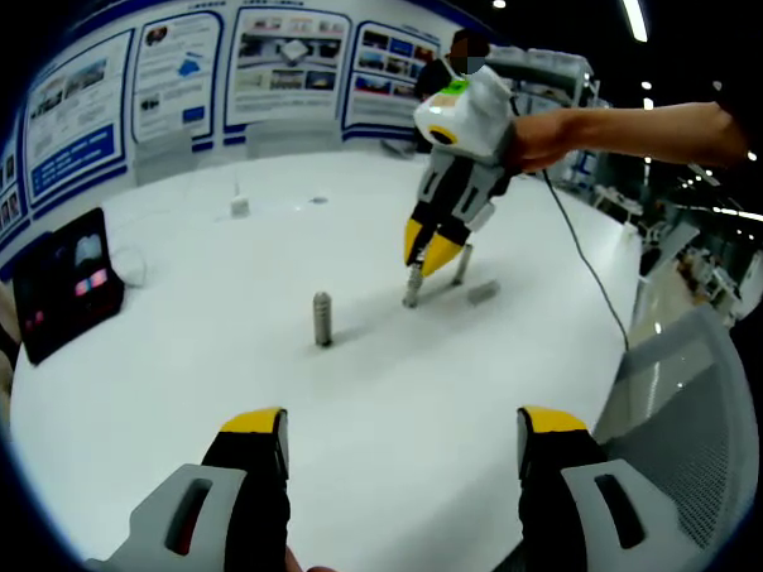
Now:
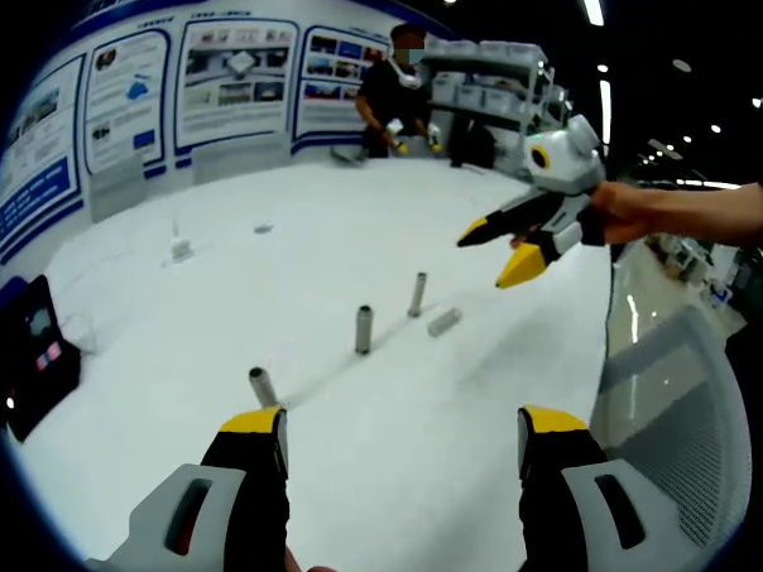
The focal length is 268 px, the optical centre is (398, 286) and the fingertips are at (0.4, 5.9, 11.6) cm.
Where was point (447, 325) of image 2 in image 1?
[486, 296]
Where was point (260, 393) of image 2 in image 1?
[317, 321]
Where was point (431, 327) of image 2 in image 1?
[471, 296]
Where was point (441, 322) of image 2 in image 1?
[480, 292]
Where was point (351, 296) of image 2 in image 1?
[395, 263]
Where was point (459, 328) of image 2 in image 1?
[496, 300]
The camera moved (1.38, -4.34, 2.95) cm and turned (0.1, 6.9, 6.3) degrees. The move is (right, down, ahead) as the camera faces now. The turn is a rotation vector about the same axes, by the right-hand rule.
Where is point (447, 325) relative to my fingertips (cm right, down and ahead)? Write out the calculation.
Match in image 1: (486, 296)
Lens distortion: small
With the camera's turn undone = (486, 296) rotated by (-0.1, -6.9, -6.3) degrees = (452, 288)
Disparity in y = 288 - 325 = -37 px
Pixels from centre = 288 - 286 = 2 px
Depth = (focal length · move down - pixels from centre · move ahead) / disparity = (268 · (-4.34) - 2 · 2.95) / (-37) = (-1163.12 - 5.9) / (-37) = -1169.02 / (-37) = 31.6 cm
Right of the camera = (x - centre x) · depth / focal length = (447 - 398) · 31.6 / 268 = 5.8 cm
Down from the camera = (y - centre y) · depth / focal length = (325 - 286) · 31.6 / 268 = 4.6 cm
Offset = (right, down, depth) - fingertips = (5.8, 4.6, 31.6) - (0.4, 5.9, 11.6) = (5.4, -1.3, 20.0) cm
Between the fingers? no
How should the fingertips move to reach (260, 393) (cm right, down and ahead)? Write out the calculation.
Match in image 1: (317, 321)
Lens distortion: too large to triangulate
Depth ≈ 16.9 cm
Right of the camera ≈ -10.2 cm
Down from the camera ≈ 7.9 cm
Offset = (right, down, depth) - fingertips = (-10.2, 7.9, 16.9) - (0.4, 5.9, 11.6) = (-10.6, 2.0, 5.3) cm
Between the fingers? no
